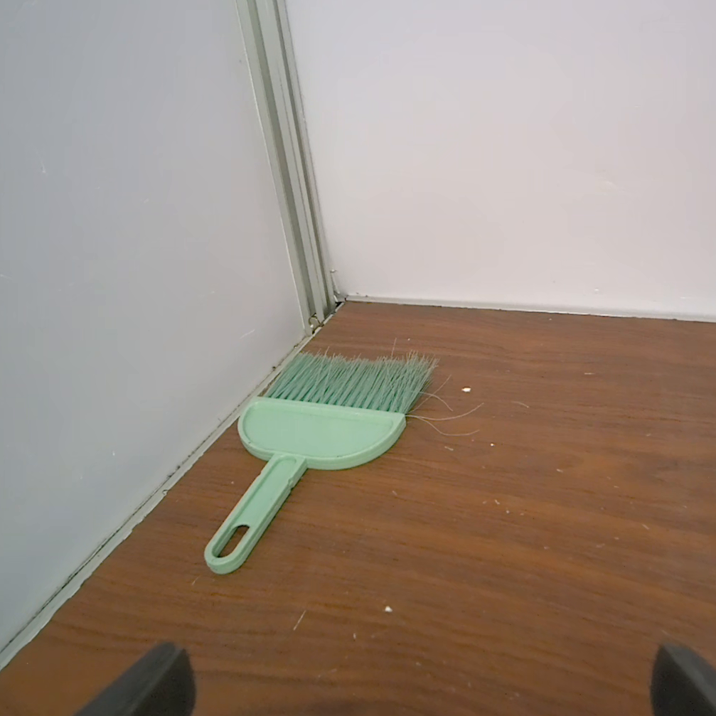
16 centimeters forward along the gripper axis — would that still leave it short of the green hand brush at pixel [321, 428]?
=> Yep.
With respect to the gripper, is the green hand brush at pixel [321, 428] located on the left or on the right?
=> It's left for the green hand brush at pixel [321, 428].
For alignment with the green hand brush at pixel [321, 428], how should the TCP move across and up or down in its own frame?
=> The sideways and vertical offset from the gripper's axis to the green hand brush at pixel [321, 428] is 6.5 centimeters to the left and 9.1 centimeters down.
